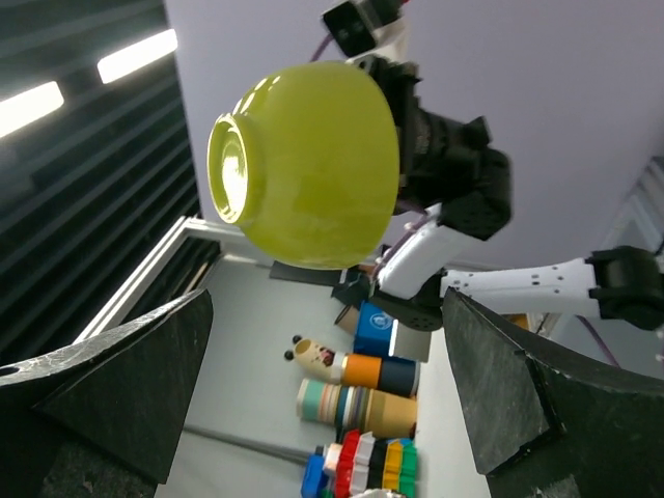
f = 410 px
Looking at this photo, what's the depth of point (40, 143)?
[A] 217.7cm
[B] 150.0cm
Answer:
A
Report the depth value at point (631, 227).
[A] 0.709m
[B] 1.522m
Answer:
A
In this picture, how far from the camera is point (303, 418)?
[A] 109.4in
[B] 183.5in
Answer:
A
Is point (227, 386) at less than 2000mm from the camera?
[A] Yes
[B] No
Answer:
B
